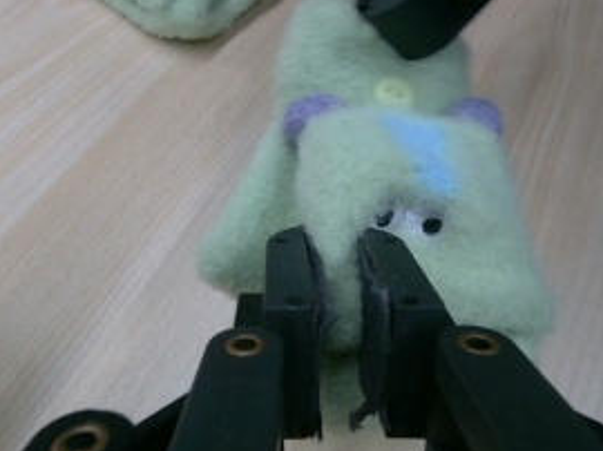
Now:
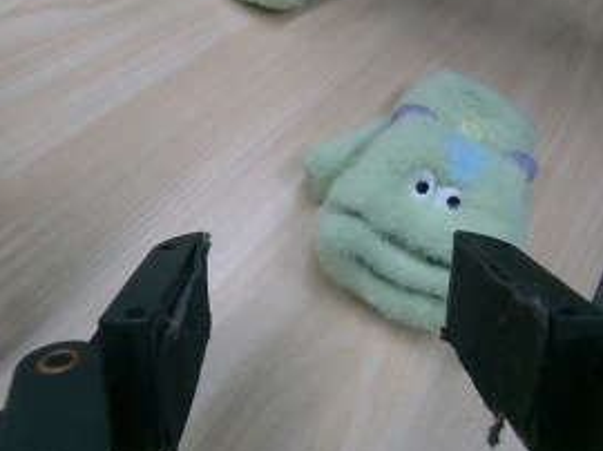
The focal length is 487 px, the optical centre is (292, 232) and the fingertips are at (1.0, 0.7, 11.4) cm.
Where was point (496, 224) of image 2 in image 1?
[499, 247]
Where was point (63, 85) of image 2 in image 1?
out of view
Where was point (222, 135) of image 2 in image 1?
[159, 209]
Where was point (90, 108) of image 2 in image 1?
[5, 212]
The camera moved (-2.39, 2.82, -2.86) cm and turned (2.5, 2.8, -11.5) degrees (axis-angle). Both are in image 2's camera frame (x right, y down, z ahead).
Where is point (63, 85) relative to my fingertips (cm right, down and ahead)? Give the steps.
Same point in image 1: out of view, so can't triangulate
Depth ≈ 19.1 cm
Right of the camera = (x − centre x) × depth ÷ focal length = (63 − 292) × 19.1 ÷ 487 = -9.0 cm
Down from the camera = (y − centre y) × depth ÷ focal length = (85 − 232) × 19.1 ÷ 487 = -5.8 cm
From the fingertips = (right, down, depth) − fingertips = (-9.0, -5.8, 19.1) − (1.0, 0.7, 11.4) = (-10.0, -6.5, 7.7) cm
If I closed now, would that point be between the fingertips? no
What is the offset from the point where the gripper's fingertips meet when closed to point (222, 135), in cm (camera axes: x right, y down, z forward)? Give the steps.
Same point in image 1: (159, 209)
Lens distortion: small
Corrected for the turn = (159, 209) rotated by (-2.5, -2.8, 11.5) degrees = (139, 201)
Parallax in x = 139 − 222 = -83 px
Pixels from centre = 139 − 292 = -153 px
Depth = (focal length × move right − pixels from centre × move ahead) ÷ parallax = (487 × (-2.39) − (-153) × (-2.86)) ÷ (-83) = (-1163.93 − 437.58) ÷ (-83) = -1601.51 ÷ (-83) = 19.3 cm
Right of the camera = (x − centre x) × depth ÷ focal length = (222 − 292) × 19.3 ÷ 487 = -2.8 cm
Down from the camera = (y − centre y) × depth ÷ focal length = (135 − 232) × 19.3 ÷ 487 = -3.8 cm
From the fingertips = (right, down, depth) − fingertips = (-2.8, -3.8, 19.3) − (1.0, 0.7, 11.4) = (-3.8, -4.5, 7.9) cm
If I closed now, would that point be between the fingertips? no
